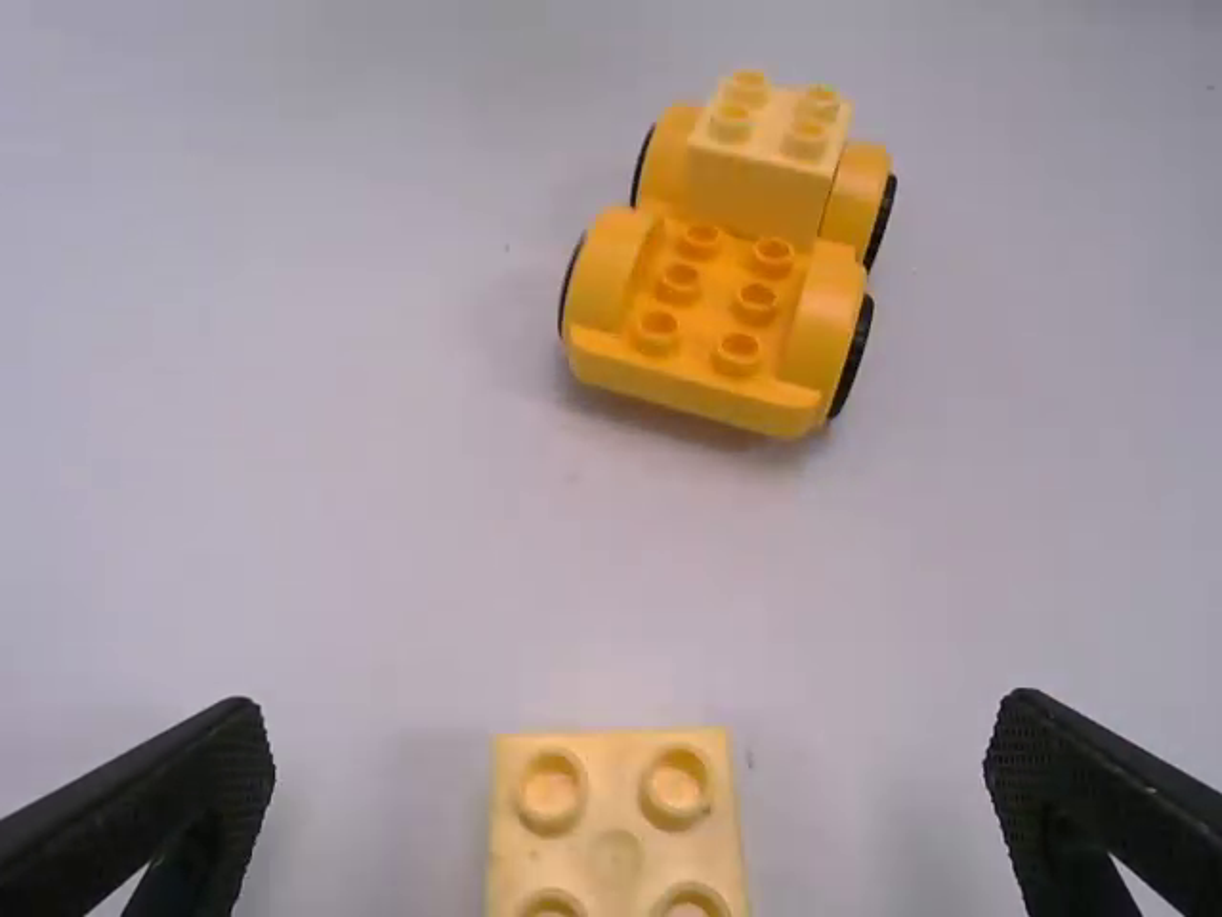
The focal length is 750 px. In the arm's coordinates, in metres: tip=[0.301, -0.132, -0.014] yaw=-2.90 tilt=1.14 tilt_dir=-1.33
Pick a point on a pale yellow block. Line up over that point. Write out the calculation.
Pale yellow block: pixel (745, 184)
Where the gripper would land: (632, 760)
Gap right in the image ≈ 0.027 m
Gap up in the image ≈ 0.121 m
Image right, in the arm's axes = (cos(yaw), sin(yaw)) = (cos(-2.90), sin(-2.90)) = (-0.971, -0.239)
Image up, in the arm's axes = (-sin(yaw), cos(yaw)) = (0.239, -0.971)
Move = gap right · image right + gap up · image up = 0.027 · (-0.971, -0.239) + 0.121 · (0.239, -0.971) = (0.003, -0.124) m
Target = tip + move = (0.301, -0.132) + (0.003, -0.124) = (0.304, -0.256) m
Length of the move = √(0.003² + (-0.124)²) = 0.124 m
Already lined up (within 0.02 m)? 0.124 ≥ 0.02, so no
